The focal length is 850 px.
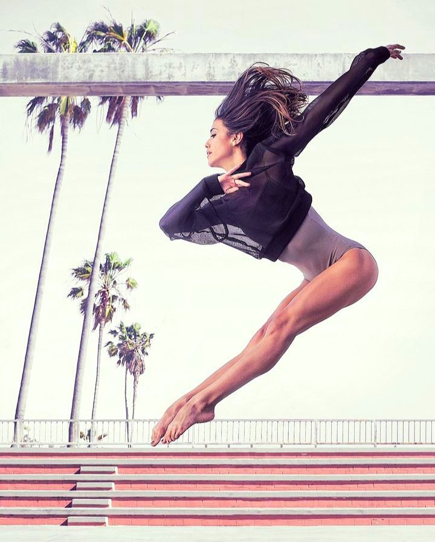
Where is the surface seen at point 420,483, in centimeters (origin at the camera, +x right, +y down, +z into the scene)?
(297, 311, 1245)

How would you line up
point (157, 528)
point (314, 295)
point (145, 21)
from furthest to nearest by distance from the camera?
point (145, 21)
point (157, 528)
point (314, 295)

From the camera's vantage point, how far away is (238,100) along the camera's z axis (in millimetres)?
5844

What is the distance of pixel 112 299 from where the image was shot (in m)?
29.3

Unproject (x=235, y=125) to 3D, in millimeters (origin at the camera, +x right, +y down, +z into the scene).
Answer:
(123, -1002, 5871)

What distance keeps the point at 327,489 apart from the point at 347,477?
0.36 m

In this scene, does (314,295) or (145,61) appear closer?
(314,295)

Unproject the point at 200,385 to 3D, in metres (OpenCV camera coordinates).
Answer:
(-0.11, 0.70, 5.20)

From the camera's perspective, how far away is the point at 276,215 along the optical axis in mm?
5641

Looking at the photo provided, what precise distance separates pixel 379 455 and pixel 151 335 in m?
29.3

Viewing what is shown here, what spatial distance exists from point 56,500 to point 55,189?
834cm

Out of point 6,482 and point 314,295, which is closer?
point 314,295

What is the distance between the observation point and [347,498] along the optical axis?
468 inches

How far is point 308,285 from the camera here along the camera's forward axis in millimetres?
5168

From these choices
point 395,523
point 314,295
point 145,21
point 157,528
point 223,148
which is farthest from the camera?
point 145,21

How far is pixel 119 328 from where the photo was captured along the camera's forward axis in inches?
1586

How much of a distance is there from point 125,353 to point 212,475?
92.4 feet

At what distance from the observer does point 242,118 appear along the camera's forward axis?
5.84 meters

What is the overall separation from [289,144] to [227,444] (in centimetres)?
839

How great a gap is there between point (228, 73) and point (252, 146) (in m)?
3.67

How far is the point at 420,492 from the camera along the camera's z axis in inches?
477

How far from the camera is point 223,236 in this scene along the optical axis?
5.93 m

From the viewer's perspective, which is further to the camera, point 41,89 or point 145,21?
point 145,21
